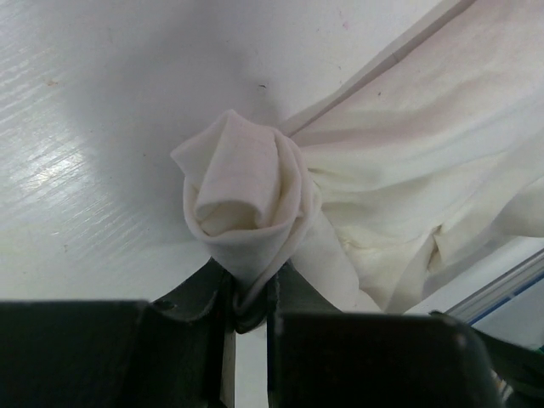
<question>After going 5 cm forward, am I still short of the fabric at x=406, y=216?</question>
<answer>No.</answer>
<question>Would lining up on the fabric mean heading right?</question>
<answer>Yes.</answer>
